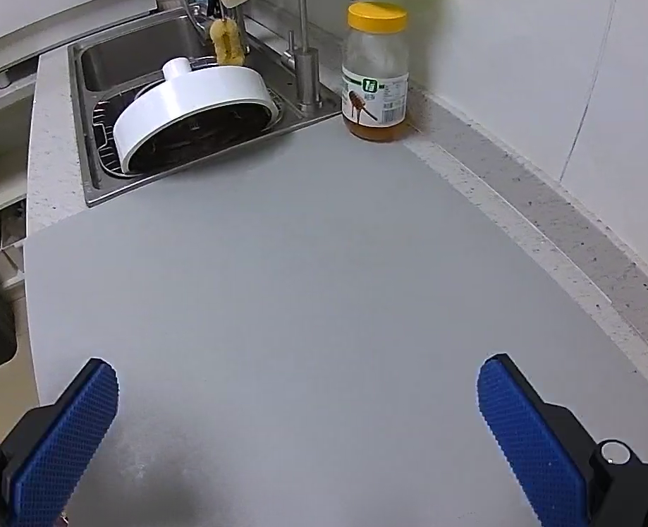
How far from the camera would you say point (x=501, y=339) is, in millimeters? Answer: about 372 mm
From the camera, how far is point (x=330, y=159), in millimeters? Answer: about 541 mm
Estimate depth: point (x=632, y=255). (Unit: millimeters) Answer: about 350 mm
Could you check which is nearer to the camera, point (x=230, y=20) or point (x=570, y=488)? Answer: point (x=570, y=488)
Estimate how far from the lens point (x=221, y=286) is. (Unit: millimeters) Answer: about 413 mm
